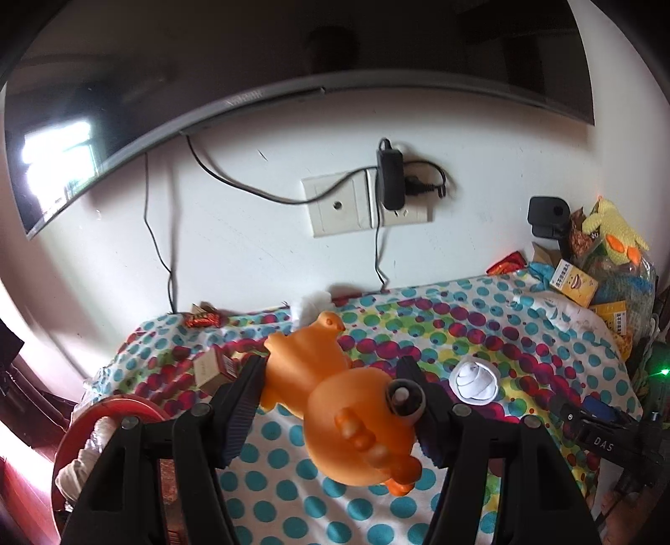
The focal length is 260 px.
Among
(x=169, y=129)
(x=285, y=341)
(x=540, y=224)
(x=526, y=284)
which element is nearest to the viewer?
(x=285, y=341)

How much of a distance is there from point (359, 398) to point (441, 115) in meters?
0.357

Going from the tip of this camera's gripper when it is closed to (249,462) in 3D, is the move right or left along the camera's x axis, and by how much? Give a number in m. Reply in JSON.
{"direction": "left", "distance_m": 0.088}

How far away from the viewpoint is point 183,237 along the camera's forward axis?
354mm

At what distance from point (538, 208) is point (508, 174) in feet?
0.248

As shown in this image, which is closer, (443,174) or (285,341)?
(285,341)

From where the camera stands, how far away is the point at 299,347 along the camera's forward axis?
104 millimetres

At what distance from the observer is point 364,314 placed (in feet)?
1.290

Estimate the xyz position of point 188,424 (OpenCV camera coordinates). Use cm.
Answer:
(-4.2, 4.0, 6.1)

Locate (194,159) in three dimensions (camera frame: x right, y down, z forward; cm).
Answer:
(-18.7, -17.8, 28.6)

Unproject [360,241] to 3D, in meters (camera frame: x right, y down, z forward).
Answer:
(0.045, -0.071, 0.378)

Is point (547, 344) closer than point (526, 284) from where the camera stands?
Yes

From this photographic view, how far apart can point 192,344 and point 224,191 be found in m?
0.258

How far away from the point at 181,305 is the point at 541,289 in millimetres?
659

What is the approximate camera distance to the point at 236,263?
1.274 feet

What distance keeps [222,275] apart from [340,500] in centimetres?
36.3

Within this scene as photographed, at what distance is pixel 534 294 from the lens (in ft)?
1.069

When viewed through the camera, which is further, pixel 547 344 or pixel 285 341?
pixel 547 344

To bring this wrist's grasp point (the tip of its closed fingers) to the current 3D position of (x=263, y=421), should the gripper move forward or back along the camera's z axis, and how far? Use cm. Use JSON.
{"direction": "forward", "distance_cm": 13.7}

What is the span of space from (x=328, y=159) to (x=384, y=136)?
0.263 ft

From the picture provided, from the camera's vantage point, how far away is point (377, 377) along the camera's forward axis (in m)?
0.087

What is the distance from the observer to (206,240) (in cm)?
36.1

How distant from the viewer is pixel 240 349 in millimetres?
366

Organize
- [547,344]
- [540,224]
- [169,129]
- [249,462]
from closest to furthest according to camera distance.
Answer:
[169,129]
[249,462]
[547,344]
[540,224]

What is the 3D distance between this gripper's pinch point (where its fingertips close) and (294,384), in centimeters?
3.8

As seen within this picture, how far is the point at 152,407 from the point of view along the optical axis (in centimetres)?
24.7

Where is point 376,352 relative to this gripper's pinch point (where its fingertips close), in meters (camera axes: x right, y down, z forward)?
(0.061, 0.049, 0.202)
